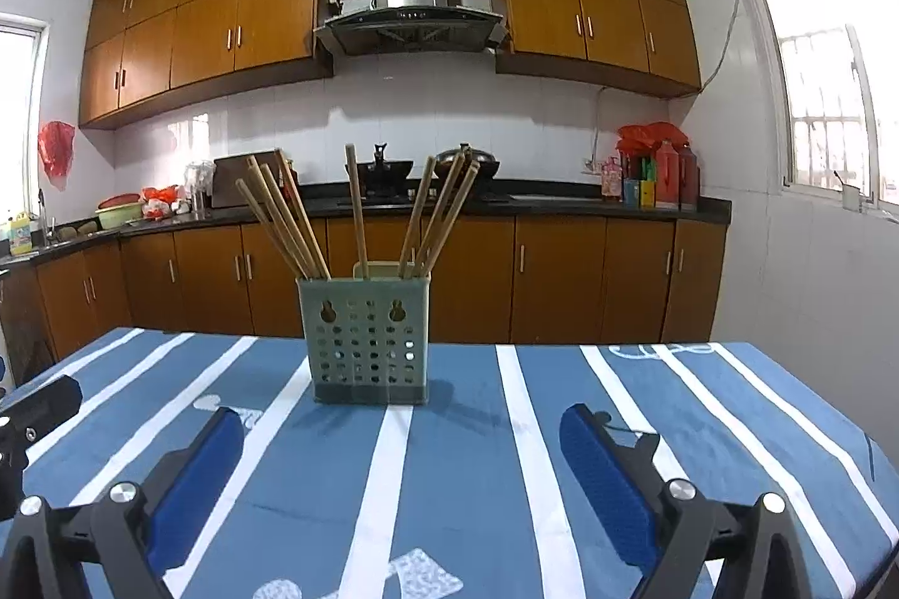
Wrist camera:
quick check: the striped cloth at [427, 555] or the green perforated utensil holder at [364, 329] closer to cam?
the striped cloth

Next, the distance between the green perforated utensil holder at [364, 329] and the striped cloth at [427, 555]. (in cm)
about 22.6 cm

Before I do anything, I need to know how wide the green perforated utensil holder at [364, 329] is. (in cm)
about 12.7 cm

